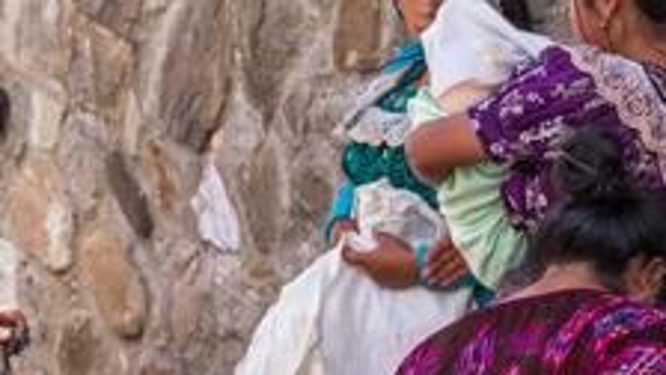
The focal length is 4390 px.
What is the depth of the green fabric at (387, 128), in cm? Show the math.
Opposite edges: (415, 43), (429, 206)
Actual size ≈ 35.9 cm
Size in pixels = sqrt((429 - 415)^2 + (206 - 43)^2) = 164 px
Depth = focal length * actual size / size in pixels = 4390 * 35.9 / 164 = 961.0 cm
